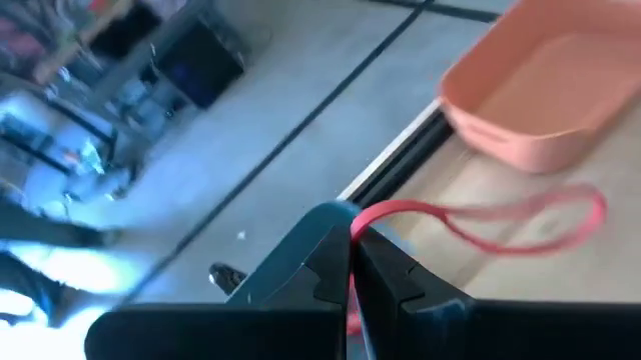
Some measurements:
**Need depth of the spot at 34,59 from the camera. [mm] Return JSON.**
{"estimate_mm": 2170}

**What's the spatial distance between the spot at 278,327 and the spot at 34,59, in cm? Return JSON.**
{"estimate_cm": 300.8}

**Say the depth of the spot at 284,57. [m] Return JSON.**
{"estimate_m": 2.397}

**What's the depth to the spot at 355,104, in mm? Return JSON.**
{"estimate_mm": 1720}

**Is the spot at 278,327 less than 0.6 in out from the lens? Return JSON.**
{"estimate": false}

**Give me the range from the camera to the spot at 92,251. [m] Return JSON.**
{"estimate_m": 2.302}

